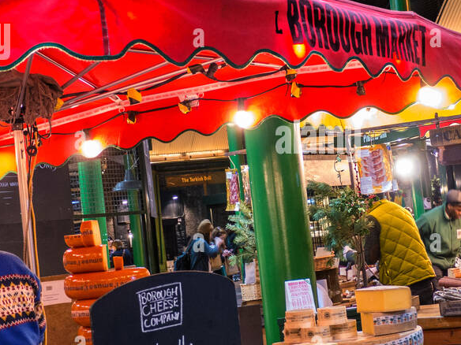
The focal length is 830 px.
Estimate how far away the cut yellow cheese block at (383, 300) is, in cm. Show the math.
Edge pixels: (355, 300), (412, 297)
Real span ≈ 24.5 cm
Apparent span = √((412 - 355)² + (300 - 297)²) = 57 px
Distance = focal length × real span / apparent span = 830 × 24.5 / 57 = 356.8 cm
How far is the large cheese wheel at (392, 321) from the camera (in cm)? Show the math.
Edge pixels: (361, 325), (417, 318)
Real span ≈ 24.2 cm
Apparent span = √((417 - 361)² + (325 - 318)²) = 56 px
Distance = focal length × real span / apparent span = 830 × 24.2 / 56 = 358.7 cm
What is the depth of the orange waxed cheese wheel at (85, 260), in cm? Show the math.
Edge pixels: (62, 262), (107, 257)
Real span ≈ 24.5 cm
Apparent span = √((107 - 62)² + (262 - 257)²) = 45 px
Distance = focal length × real span / apparent span = 830 × 24.5 / 45 = 451.9 cm
